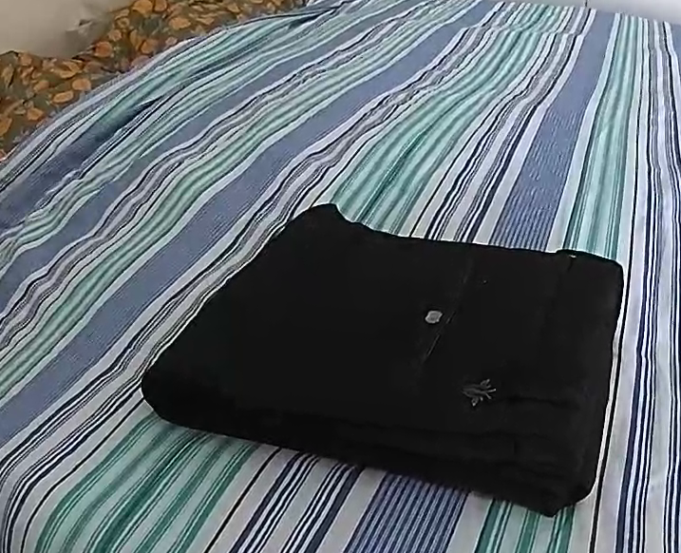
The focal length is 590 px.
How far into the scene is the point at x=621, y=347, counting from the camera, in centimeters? That's 39.7 cm.
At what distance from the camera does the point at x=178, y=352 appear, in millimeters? Somewhere near 401 mm.
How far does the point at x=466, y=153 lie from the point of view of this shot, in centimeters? Close to 67.6 cm.
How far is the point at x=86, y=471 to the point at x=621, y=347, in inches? approx 15.3 in
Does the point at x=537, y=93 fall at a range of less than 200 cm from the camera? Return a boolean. true
